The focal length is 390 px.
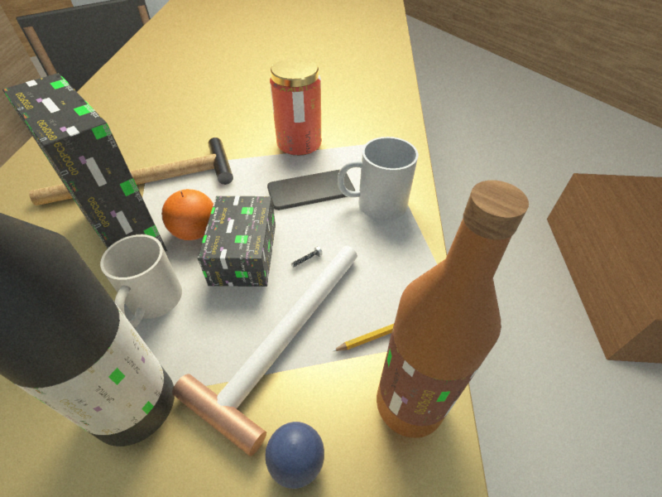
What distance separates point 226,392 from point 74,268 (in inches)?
8.47

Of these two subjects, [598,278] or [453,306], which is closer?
[453,306]

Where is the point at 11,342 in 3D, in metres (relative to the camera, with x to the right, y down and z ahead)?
(-0.199, 0.059, 0.243)

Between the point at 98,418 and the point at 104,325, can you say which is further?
the point at 98,418

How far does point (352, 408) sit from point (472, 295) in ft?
0.80

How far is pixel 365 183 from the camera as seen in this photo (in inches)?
23.35

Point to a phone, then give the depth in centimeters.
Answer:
(307, 190), 66.0 centimeters

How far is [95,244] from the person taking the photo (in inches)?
23.12

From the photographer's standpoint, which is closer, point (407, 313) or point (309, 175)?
point (407, 313)

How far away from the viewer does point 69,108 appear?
0.44 meters

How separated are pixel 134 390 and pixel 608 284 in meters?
1.60

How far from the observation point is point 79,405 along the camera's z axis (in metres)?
0.32

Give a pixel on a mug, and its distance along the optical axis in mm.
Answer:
(383, 183), 570 mm

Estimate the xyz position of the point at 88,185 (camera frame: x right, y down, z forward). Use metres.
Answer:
(-0.277, -0.071, 0.445)

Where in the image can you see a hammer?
(156, 173)

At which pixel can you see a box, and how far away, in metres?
(83, 157), 0.425 metres

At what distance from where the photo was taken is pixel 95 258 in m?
0.57

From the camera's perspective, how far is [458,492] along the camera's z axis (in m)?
0.38

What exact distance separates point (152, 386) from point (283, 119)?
0.48 m

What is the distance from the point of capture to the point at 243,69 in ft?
3.20

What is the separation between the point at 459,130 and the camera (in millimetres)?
2406
